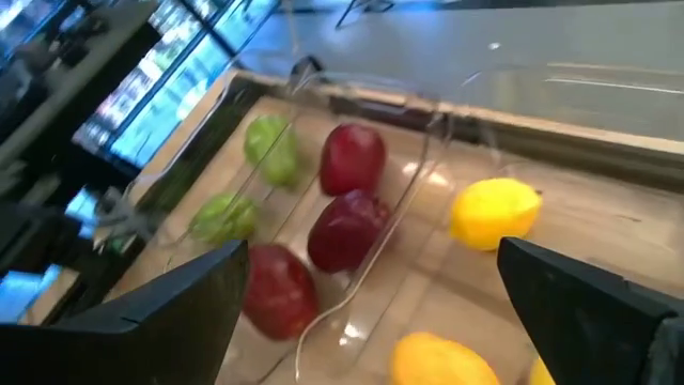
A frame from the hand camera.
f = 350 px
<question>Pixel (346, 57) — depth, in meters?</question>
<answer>roughly 2.132 meters</answer>
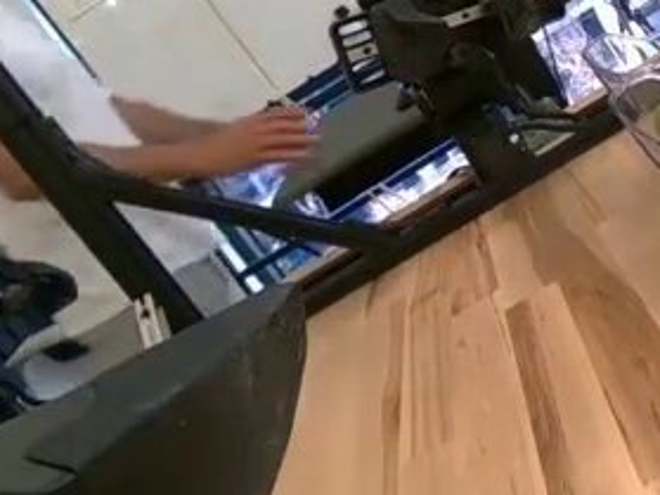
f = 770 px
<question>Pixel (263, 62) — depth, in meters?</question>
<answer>roughly 3.335 meters</answer>
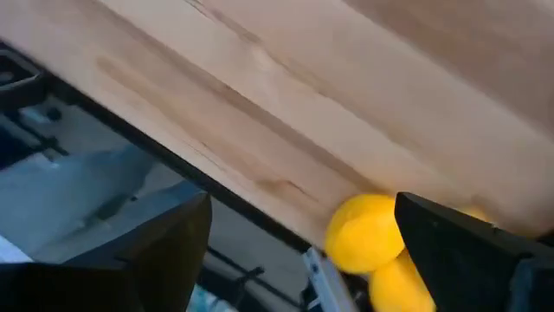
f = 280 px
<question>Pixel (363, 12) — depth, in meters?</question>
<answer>roughly 0.155 meters</answer>
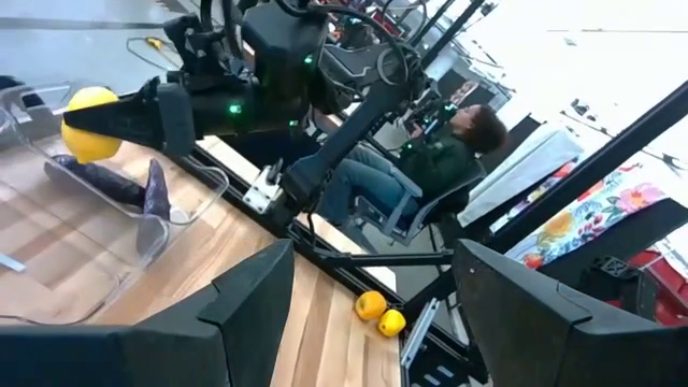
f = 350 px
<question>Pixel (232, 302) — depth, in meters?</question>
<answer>roughly 0.066 meters</answer>
